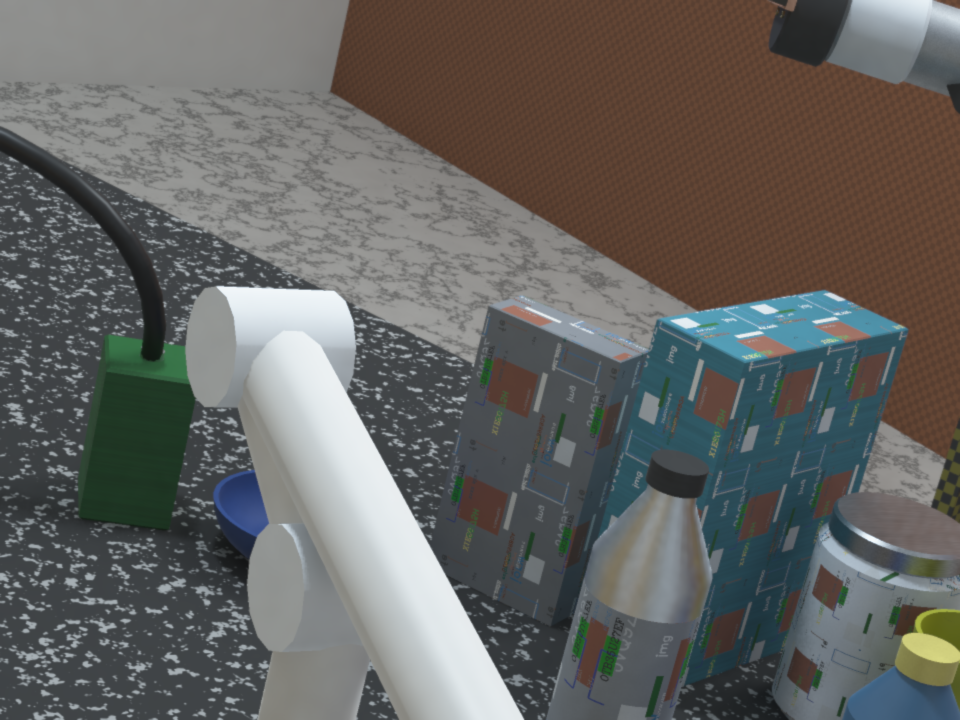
Prompt: I need the actual distance from the bottle at (639, 603) to pixel (878, 214), not the on-screen one. Answer in feet. Roughly is fine. Spell it out.
Response: ten feet

Prompt: Say the depth of the box at (762, 446). Answer in feet. Roughly is fine. Spell it out.
Response: five feet

Prompt: Along the viewing direction, how far away is the bottle at (639, 603) (feet)? Roughly is fine. Spell it out.
Response: four feet

Prompt: distance pixel (115, 396) and pixel (582, 639)
Answer in feet. Roughly is fine. Spell it out.
Response: one foot

Prompt: Work out how far the jar at (864, 599) is from the camera's viewpoint. Answer in feet. Roughly is fine. Spell it out.
Response: five feet

Prompt: What's the distance between pixel (384, 432) and pixel (178, 609) (feet)? Roughly is fine. Spell it out.
Response: one foot

Prompt: distance from camera to pixel (115, 396) (feet)? Roughly is fine. Spell it out.
Response: five feet

